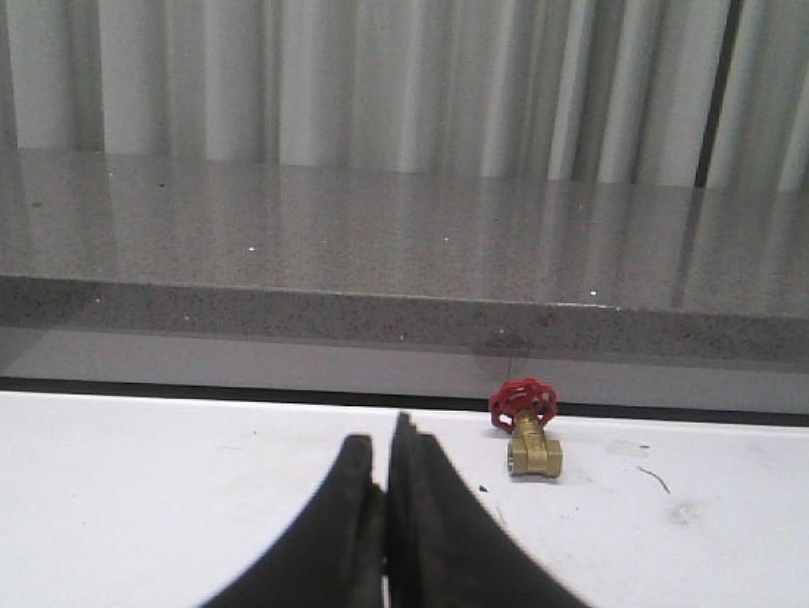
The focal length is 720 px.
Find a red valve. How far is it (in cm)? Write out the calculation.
Position in the image: (518, 396)
Edge pixels: (489, 410), (556, 398)
Size in the image = sqrt((556 - 489)^2 + (410 - 398)^2) = 68 px
Physical size: about 5.0 cm
Depth = focal length * physical size / size in the image = 720 * 5.0 / 68 = 52.9 cm
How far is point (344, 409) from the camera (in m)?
0.58
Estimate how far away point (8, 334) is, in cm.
56.6
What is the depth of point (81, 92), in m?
1.13
